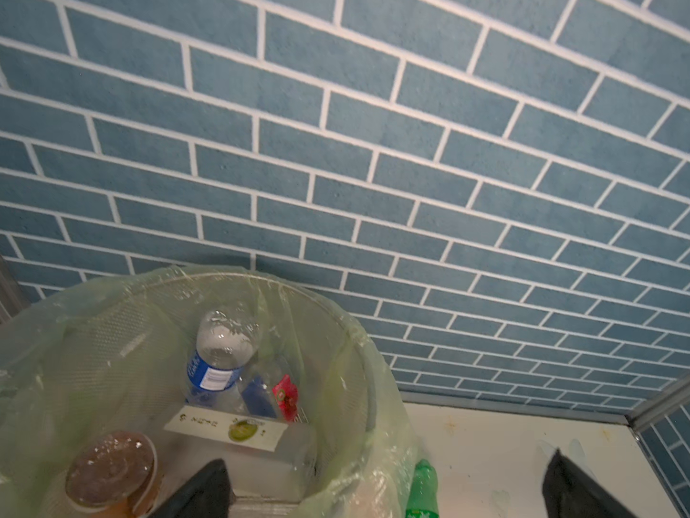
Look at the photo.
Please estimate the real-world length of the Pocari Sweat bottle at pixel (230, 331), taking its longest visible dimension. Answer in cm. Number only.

11.7

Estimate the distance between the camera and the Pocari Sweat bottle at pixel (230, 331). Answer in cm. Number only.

35.8

